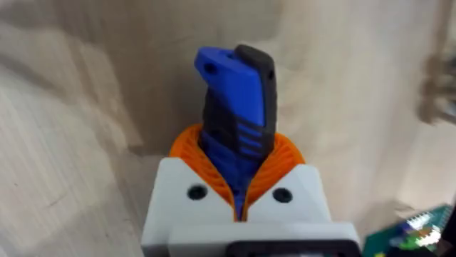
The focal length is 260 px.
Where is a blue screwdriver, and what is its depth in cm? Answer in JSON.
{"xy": [235, 113], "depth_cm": 15.2}
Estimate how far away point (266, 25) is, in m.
0.19
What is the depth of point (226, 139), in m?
0.16
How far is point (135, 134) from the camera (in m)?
0.19
